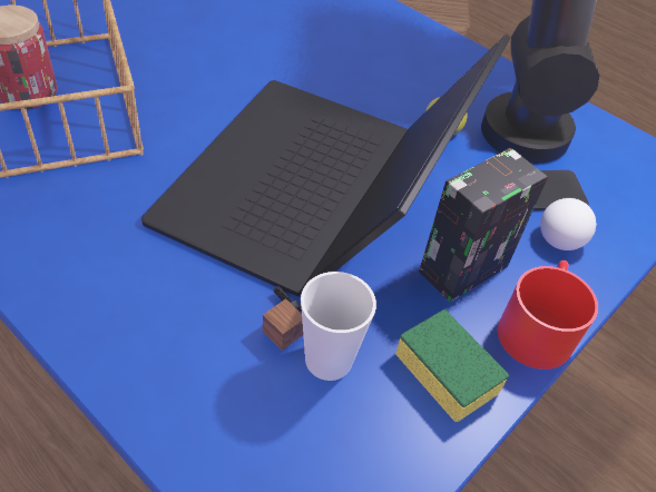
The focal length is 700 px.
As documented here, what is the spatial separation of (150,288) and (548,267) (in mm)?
462

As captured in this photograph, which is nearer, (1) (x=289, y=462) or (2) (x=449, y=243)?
(1) (x=289, y=462)

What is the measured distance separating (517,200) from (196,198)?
0.405 m

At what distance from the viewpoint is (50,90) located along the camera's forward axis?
102.6 centimetres

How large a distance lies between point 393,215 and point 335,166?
320 millimetres

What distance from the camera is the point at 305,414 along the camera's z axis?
0.744 metres

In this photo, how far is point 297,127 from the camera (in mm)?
1030

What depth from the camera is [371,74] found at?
115.1 cm

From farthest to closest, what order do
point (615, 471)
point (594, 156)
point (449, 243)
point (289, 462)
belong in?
point (615, 471)
point (594, 156)
point (449, 243)
point (289, 462)

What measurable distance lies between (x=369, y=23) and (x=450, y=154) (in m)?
0.349

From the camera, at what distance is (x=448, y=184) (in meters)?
0.765

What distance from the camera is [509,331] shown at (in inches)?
31.58

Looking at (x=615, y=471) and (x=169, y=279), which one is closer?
(x=169, y=279)

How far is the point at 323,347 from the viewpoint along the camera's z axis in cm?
71.4

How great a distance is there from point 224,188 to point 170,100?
0.219 m

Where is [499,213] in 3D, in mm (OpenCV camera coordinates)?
(185, -35, 767)

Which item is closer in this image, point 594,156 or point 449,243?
point 449,243

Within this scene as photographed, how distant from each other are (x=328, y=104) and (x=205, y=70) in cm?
21.3

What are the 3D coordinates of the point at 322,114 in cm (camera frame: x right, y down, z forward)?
(-0.9, -19.8, 105.5)

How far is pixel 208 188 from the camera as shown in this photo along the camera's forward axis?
0.933 m

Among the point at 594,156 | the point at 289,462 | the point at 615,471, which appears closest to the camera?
the point at 289,462

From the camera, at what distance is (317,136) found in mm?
1019

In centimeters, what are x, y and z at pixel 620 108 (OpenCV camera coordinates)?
(105.5, -49.6, 258.9)
